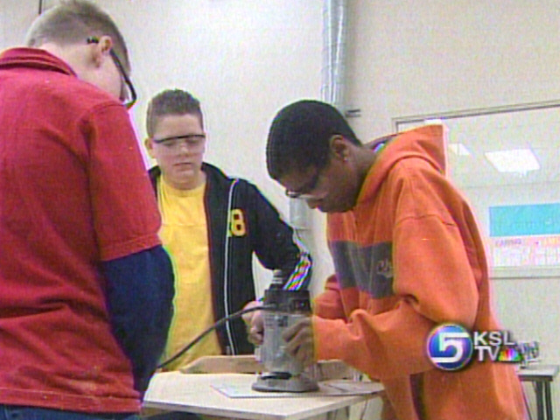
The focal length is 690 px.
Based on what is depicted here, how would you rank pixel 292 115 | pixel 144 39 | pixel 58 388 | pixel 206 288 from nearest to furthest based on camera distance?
1. pixel 58 388
2. pixel 292 115
3. pixel 206 288
4. pixel 144 39

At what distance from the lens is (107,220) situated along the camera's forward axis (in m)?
0.66

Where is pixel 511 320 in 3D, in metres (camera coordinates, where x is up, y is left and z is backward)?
(-0.37, -0.78, -2.32)

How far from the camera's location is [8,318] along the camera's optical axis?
0.64 meters

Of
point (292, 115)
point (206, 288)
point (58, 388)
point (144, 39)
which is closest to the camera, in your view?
point (58, 388)

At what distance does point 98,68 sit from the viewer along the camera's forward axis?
796mm

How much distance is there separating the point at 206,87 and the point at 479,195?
42.8 inches

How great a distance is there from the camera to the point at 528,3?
2.68 m

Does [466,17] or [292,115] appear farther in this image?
[466,17]

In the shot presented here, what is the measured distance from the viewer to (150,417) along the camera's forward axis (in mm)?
1067

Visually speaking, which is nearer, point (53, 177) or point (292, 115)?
point (53, 177)

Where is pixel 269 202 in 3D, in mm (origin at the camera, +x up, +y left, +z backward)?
(18, 26, -1655)

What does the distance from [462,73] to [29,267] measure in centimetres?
239

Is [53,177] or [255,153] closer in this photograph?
[53,177]

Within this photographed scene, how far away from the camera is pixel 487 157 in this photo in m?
2.61

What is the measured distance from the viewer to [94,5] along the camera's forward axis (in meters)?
0.88

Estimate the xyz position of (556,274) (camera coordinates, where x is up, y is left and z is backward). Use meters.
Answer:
(-0.24, -1.03, -2.57)

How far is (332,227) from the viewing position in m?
1.23

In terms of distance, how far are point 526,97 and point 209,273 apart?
1.71 metres

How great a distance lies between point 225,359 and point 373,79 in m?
1.76

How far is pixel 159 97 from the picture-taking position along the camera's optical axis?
1584mm

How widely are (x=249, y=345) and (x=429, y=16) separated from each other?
1850 mm

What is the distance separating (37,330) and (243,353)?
848 mm
